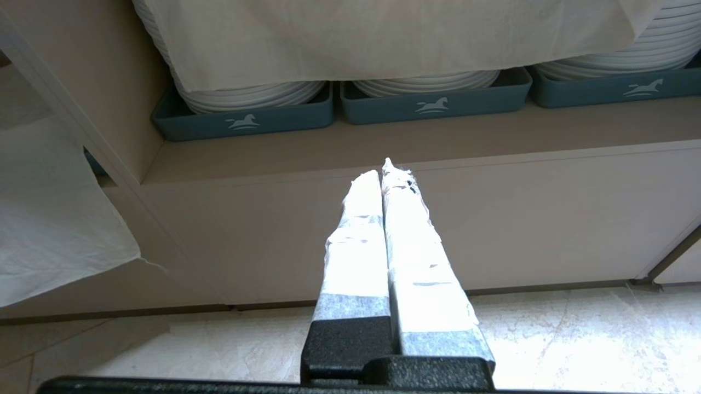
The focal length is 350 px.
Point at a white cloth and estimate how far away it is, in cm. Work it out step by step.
Pixel: (242, 42)
Opposite edges: (166, 45), (627, 45)
Apparent size = 627 - 166 = 461 px
Physical size ≈ 53.2 cm
Distance from the camera = focal length * physical size / apparent size = 350 * 53.2 / 461 = 40.4 cm
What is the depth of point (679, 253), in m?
0.60
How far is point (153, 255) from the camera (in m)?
0.57
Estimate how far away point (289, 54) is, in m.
0.42
